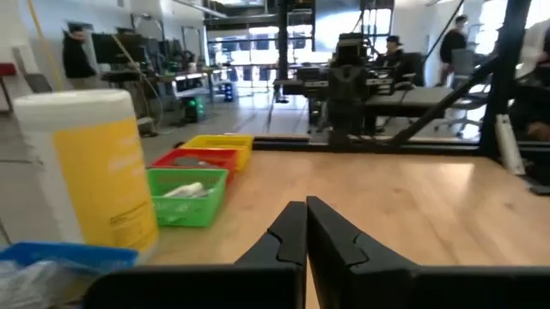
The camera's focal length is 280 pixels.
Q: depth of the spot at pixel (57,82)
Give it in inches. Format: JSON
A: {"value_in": 153.8}
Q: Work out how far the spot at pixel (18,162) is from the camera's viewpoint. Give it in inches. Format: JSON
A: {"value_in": 113.9}
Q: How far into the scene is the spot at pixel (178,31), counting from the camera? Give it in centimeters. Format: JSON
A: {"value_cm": 472.6}
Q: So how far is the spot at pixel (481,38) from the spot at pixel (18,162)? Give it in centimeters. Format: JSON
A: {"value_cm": 582.7}
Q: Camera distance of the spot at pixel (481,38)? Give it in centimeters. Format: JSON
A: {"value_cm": 375.9}
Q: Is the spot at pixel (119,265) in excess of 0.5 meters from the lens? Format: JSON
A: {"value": false}
